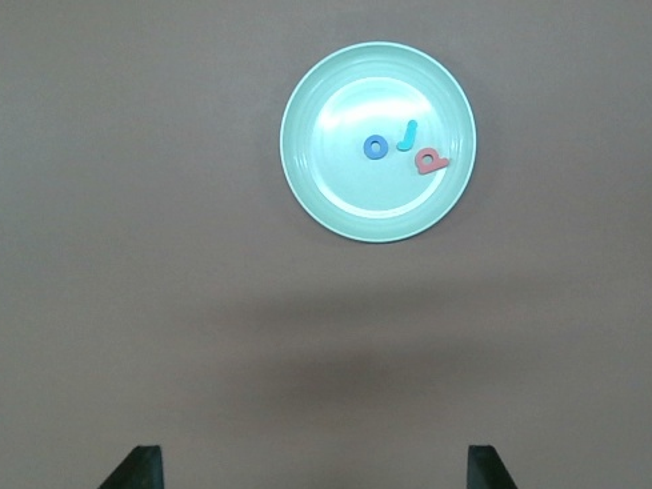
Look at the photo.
From this vantage point, how far off is pixel [260, 265], in meters? Answer in a sentence.
From the lens, pixel [260, 265] is about 0.574 meters away.
Is pixel [83, 36] less than 0.9 meters out from the lens?
Yes
How far from the camera would you say pixel [258, 139] is, in meters? Answer in a sentence.
Pixel [258, 139] lies at roughly 0.555 meters from the camera.
